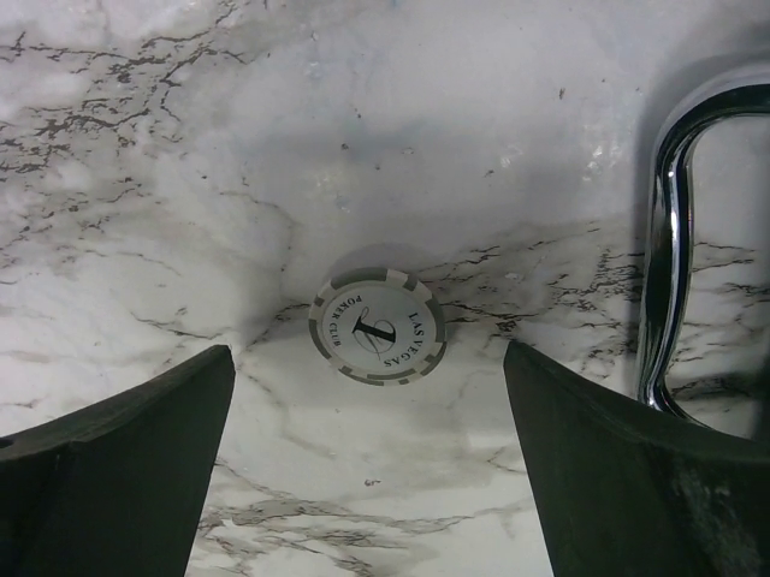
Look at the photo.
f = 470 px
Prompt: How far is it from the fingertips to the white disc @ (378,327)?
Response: I'd put it at 0.4 in.

